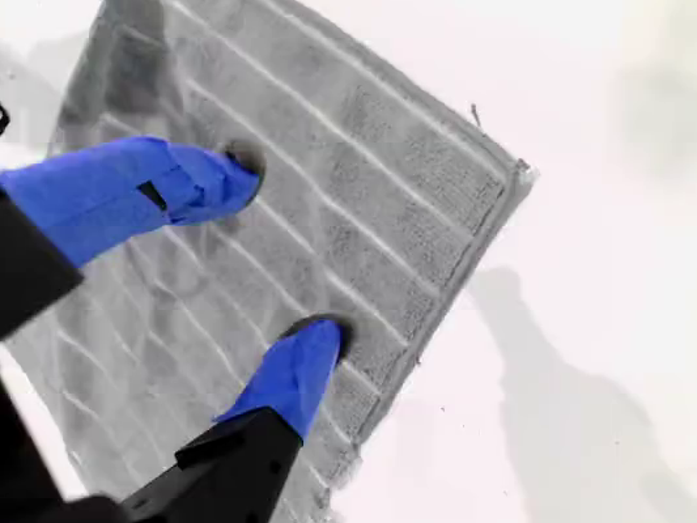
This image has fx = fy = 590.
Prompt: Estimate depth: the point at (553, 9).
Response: 18.1 cm

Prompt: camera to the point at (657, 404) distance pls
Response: 16.6 cm

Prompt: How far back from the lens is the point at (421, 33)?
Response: 21.0 cm

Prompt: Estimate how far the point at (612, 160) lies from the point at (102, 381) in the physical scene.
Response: 28.4 cm

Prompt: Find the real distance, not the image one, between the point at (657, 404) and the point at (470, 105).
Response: 11.0 cm

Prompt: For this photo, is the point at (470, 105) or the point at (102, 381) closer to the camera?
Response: the point at (470, 105)

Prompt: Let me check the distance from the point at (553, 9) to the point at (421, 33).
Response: 4.7 cm

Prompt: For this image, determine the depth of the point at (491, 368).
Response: 19.7 cm

